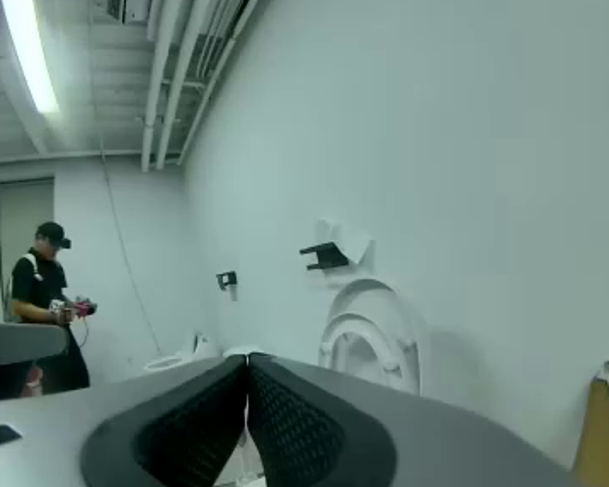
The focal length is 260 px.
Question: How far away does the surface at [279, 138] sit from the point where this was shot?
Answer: About 1.27 m.

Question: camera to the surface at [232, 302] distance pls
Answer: About 2.04 m.

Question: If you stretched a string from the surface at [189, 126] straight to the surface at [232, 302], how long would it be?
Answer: About 1.89 m.

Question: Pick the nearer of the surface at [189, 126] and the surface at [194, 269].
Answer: The surface at [189, 126].

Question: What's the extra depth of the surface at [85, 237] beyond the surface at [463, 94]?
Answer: About 1.55 m.

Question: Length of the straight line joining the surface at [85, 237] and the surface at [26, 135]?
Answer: About 1.34 m.

